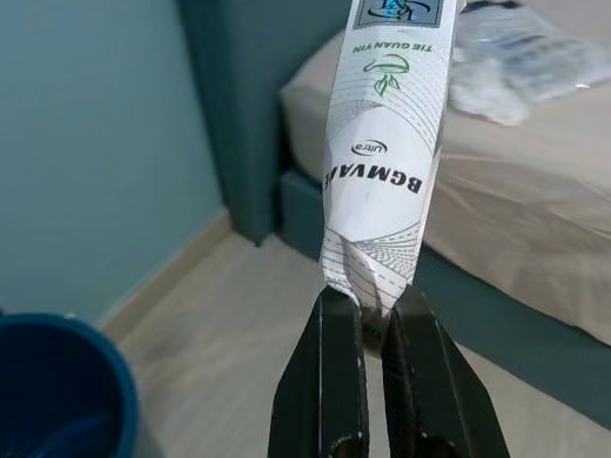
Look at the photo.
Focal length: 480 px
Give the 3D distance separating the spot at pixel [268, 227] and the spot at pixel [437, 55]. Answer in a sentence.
The distance from the spot at pixel [268, 227] to the spot at pixel [437, 55] is 36.2 inches.
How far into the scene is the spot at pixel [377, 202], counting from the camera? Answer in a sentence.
Measured from the camera, the spot at pixel [377, 202] is 4.0 inches away.
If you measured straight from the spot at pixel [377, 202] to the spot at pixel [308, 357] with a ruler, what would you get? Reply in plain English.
Straight-line distance, the spot at pixel [377, 202] to the spot at pixel [308, 357]: 1.5 inches.
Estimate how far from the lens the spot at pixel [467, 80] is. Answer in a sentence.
The spot at pixel [467, 80] is at a depth of 28.9 inches.
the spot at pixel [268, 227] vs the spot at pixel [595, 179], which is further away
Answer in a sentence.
Between the spot at pixel [268, 227] and the spot at pixel [595, 179], the one lying at greater depth is the spot at pixel [268, 227].
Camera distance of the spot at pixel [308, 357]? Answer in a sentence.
The spot at pixel [308, 357] appears at a camera distance of 3.1 inches.
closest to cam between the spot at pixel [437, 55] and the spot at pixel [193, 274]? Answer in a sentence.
Checking the spot at pixel [437, 55] against the spot at pixel [193, 274], the one with less depth is the spot at pixel [437, 55].
